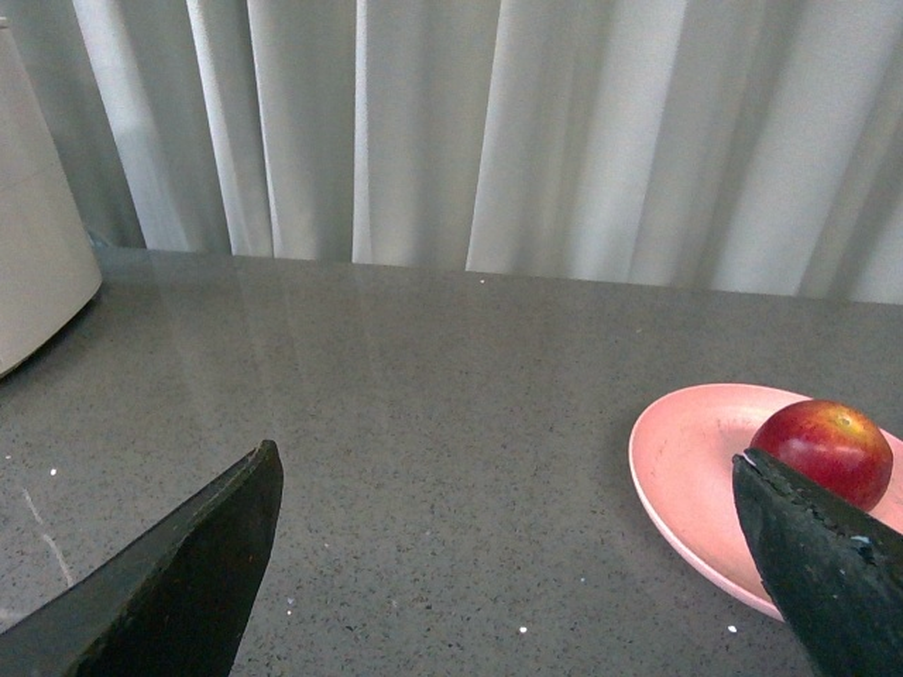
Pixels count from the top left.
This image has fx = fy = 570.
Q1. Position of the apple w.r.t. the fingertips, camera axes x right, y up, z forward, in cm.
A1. (23.7, -3.9, 26.6)

